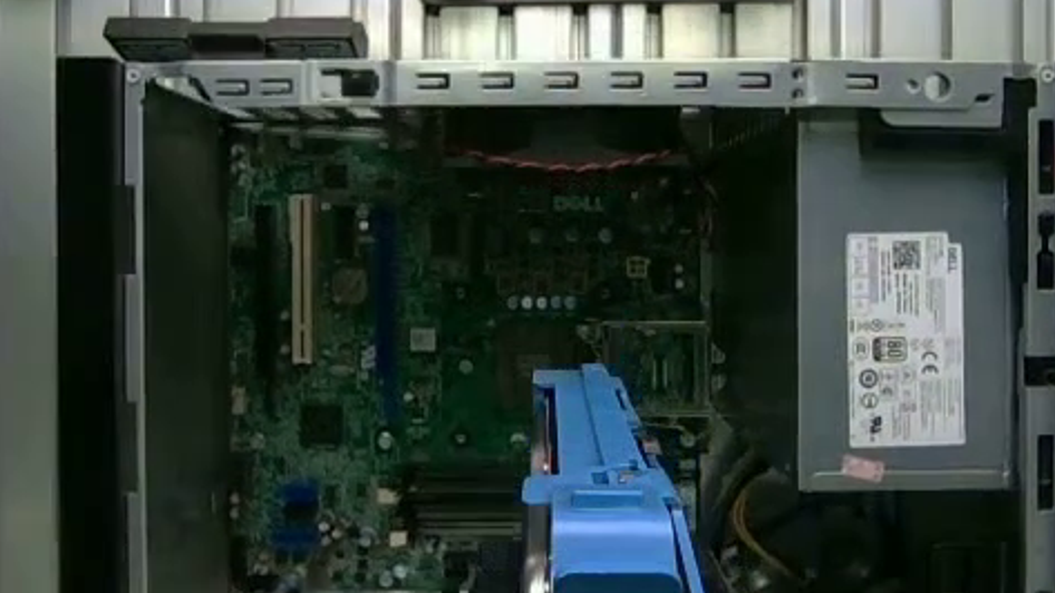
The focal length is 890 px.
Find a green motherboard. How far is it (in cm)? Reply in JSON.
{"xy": [460, 286], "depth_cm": 45.5}
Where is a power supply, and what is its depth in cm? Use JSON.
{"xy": [908, 333], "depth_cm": 31.9}
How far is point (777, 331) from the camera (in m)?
0.34
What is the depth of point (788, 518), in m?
0.47
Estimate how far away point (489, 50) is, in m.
0.47
